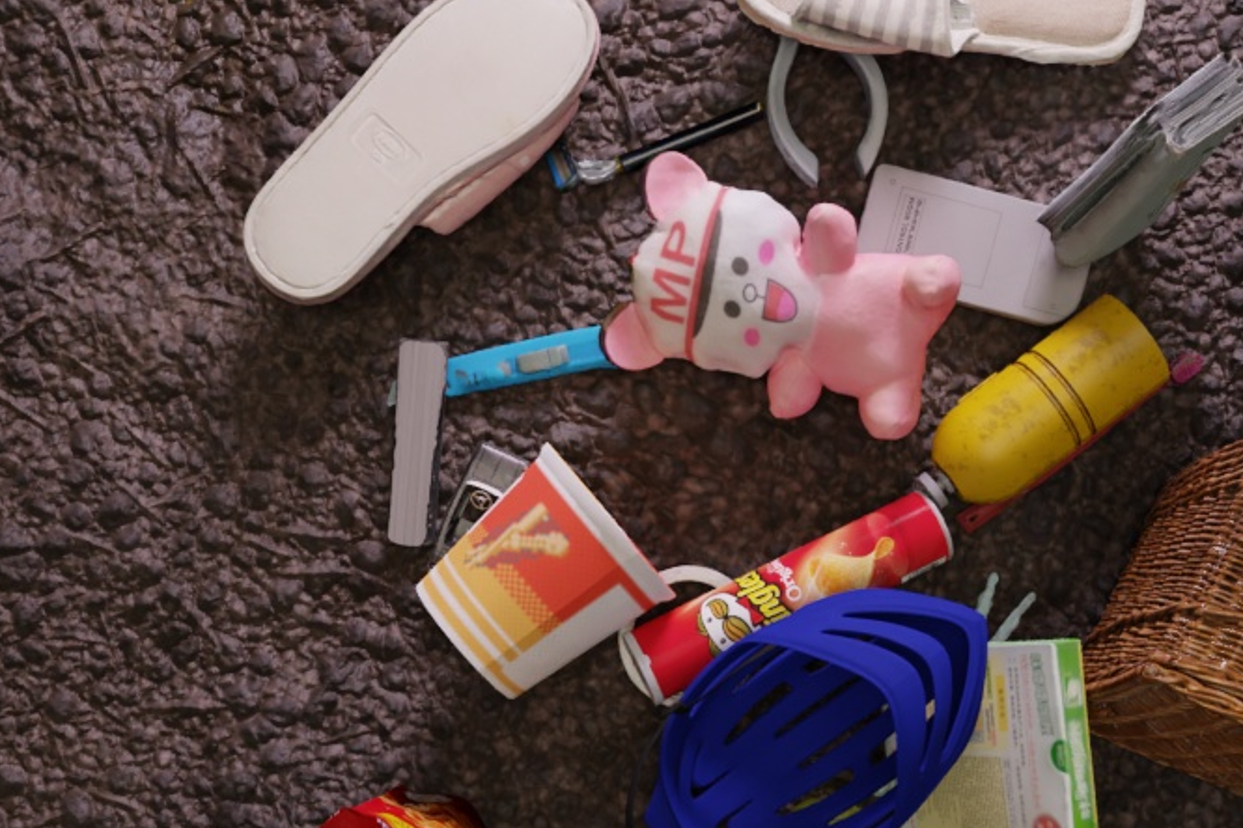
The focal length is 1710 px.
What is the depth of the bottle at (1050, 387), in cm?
109.7
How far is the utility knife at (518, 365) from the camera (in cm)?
112.8
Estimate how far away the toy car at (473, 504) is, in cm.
112.2
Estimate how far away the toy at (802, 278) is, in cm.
108.4
